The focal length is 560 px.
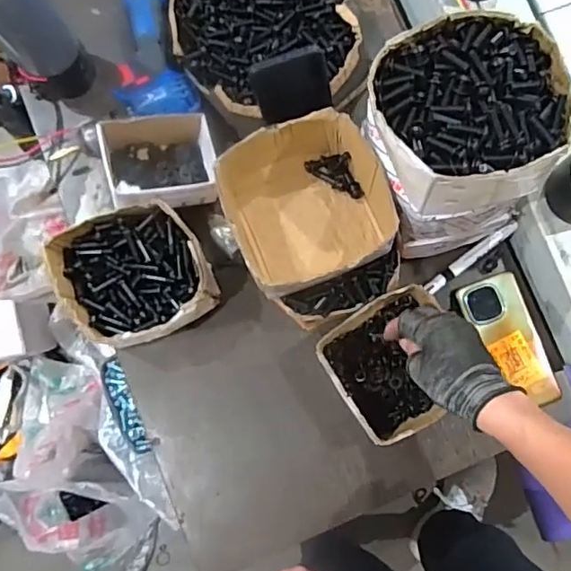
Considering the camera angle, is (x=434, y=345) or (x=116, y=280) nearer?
(x=434, y=345)

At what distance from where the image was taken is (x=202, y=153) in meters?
0.685

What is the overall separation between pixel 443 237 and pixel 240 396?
30.1 cm

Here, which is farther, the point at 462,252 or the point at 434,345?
the point at 462,252

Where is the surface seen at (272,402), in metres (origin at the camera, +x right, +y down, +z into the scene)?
(-0.010, 0.141, 0.674)

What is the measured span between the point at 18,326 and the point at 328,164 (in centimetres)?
85.4

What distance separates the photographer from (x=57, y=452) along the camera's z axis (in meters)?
1.203

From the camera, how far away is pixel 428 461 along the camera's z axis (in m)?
0.630

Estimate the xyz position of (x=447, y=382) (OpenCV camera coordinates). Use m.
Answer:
(0.150, 0.090, 0.494)

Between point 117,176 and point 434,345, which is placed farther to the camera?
point 117,176

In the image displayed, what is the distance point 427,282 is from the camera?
2.168 feet

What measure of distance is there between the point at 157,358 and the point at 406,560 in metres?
0.819

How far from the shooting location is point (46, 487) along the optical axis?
1.178 m

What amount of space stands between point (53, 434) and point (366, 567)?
26.74 inches

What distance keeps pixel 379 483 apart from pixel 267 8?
57.3 cm

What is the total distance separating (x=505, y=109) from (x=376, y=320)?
0.300 metres

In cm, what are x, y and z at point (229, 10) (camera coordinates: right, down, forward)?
(-6.0, -32.1, 68.2)

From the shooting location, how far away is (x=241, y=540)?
0.669 m

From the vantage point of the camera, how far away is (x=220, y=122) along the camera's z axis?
0.688 metres

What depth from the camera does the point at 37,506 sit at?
3.893 ft

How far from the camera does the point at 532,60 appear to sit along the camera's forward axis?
43.9 cm
